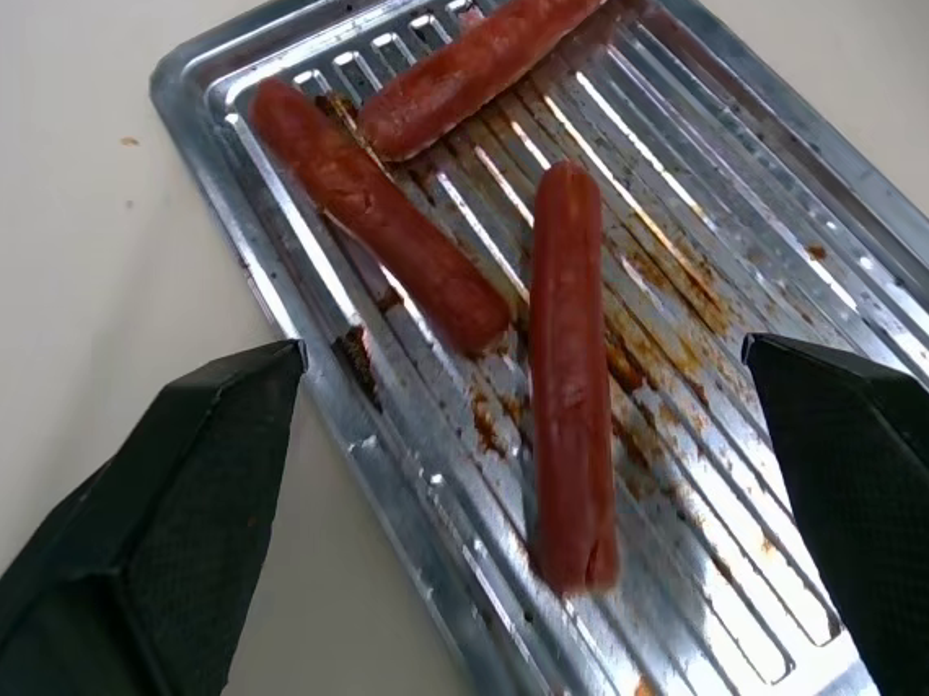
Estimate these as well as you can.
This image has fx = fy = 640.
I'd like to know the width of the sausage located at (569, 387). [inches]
0.6 in

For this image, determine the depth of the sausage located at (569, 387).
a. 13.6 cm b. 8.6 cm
a

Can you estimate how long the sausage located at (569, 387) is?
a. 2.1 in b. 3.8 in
b

